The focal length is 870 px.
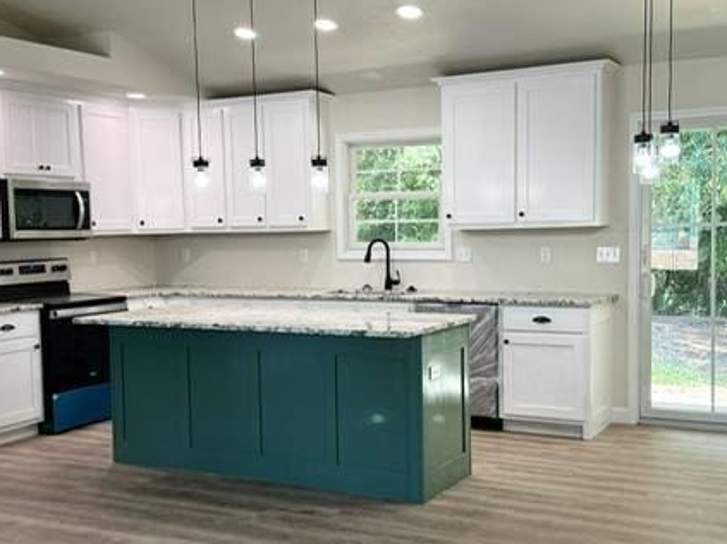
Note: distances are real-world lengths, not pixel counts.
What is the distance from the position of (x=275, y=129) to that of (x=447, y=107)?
1.39 m

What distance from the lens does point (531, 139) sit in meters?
5.80

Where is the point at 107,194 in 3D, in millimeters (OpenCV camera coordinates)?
(-1970, -594, 6698)

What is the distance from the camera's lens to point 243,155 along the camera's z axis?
6.79 m

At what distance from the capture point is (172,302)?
22.6 feet

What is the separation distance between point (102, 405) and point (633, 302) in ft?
12.4

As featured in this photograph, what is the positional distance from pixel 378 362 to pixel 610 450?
1.84m

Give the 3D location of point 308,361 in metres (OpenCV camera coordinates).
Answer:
(-0.28, 0.45, 4.38)

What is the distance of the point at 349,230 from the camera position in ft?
22.7

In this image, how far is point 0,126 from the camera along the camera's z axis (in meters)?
5.83

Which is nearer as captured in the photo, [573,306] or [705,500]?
[705,500]

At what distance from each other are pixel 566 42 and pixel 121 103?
338 centimetres

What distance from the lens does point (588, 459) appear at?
5041mm

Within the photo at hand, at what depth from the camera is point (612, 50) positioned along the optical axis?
5.65 m

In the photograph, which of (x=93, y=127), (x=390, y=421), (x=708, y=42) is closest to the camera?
(x=390, y=421)

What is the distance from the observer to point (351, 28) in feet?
18.7

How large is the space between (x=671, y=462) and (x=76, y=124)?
15.3ft

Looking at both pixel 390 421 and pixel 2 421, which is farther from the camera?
pixel 2 421

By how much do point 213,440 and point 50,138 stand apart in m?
2.78

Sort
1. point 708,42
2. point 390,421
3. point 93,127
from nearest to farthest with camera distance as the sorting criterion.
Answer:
point 390,421 < point 708,42 < point 93,127

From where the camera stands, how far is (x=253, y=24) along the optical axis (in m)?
5.81

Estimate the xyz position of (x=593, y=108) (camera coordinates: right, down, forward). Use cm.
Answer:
(147, -104, 562)

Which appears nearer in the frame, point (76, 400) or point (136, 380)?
point (136, 380)
